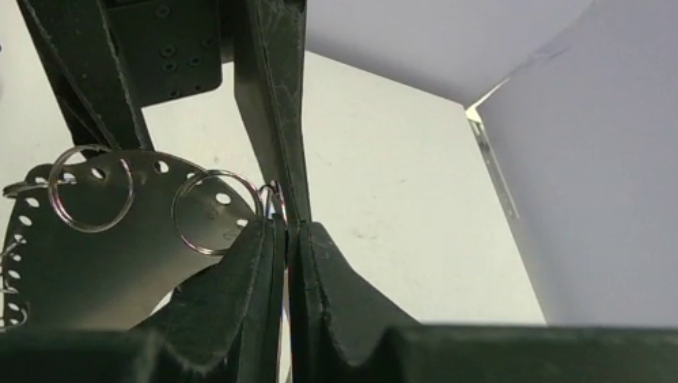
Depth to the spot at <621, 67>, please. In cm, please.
approximately 80.3cm
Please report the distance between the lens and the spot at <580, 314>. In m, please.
approximately 0.807m
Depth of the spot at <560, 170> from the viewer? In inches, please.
approximately 34.0in
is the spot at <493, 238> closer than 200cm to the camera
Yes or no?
yes
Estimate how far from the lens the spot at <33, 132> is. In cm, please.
approximately 49.4cm
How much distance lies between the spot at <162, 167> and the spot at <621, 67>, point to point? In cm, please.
approximately 78.8cm
